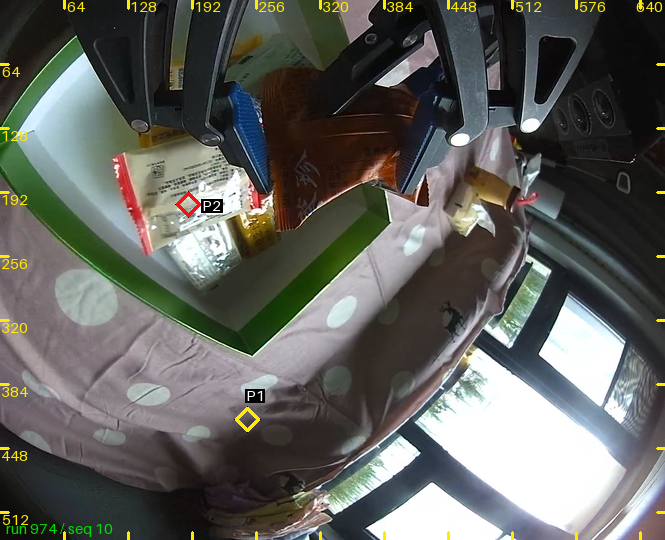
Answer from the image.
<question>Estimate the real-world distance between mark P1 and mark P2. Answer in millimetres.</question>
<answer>463 millimeters</answer>
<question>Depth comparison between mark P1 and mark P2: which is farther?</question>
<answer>Mark P1</answer>
